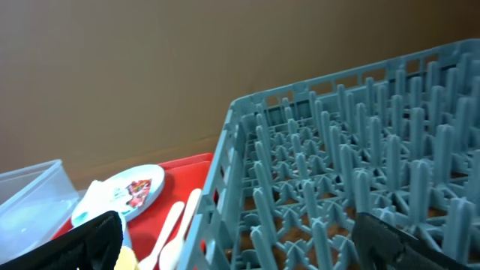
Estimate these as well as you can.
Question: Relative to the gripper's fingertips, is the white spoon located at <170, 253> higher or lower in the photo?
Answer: Lower

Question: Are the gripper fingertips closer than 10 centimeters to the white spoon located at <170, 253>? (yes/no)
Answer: No

